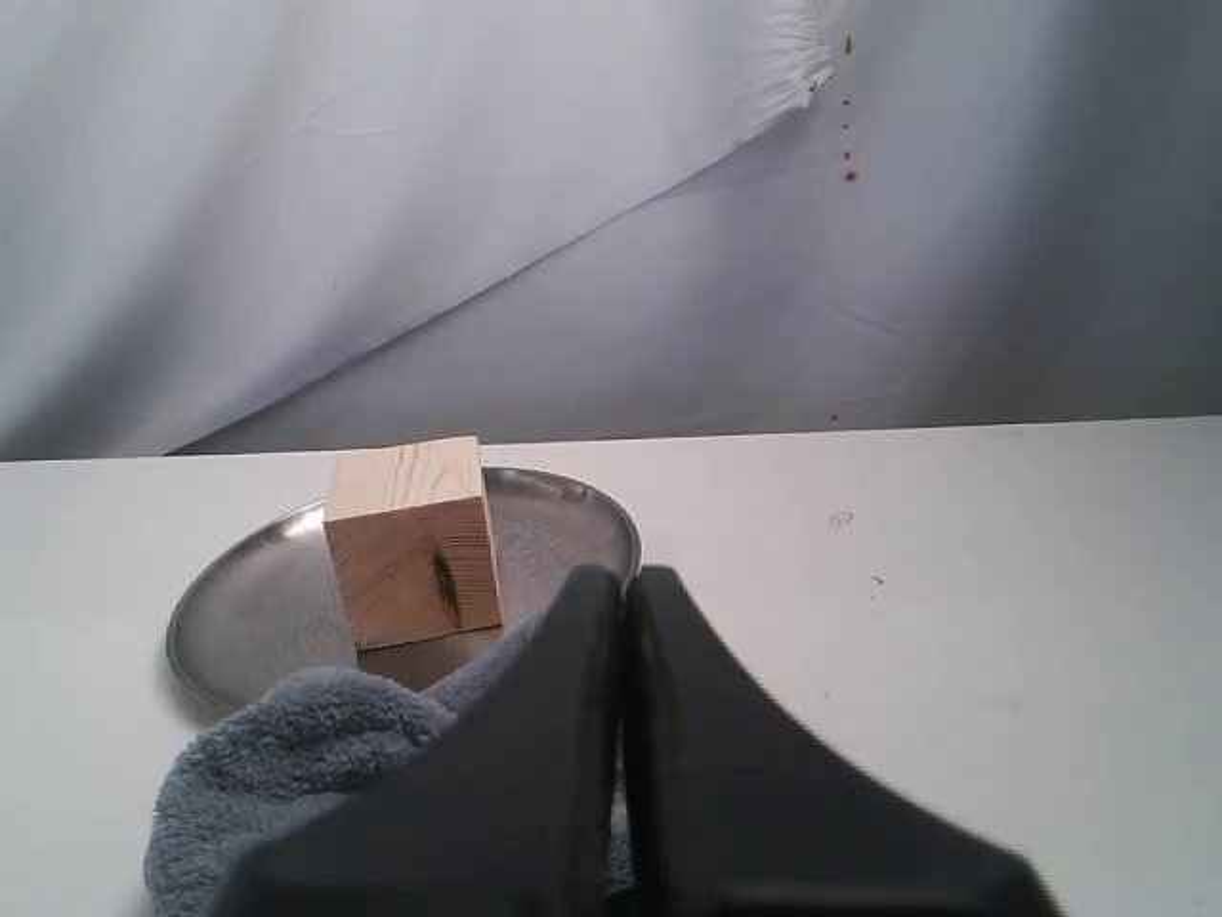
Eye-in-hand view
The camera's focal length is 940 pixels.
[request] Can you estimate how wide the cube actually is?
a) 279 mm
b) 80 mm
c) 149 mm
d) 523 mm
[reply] b
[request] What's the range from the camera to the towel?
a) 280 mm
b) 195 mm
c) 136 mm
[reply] a
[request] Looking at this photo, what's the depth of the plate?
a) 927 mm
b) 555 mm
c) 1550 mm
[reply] b
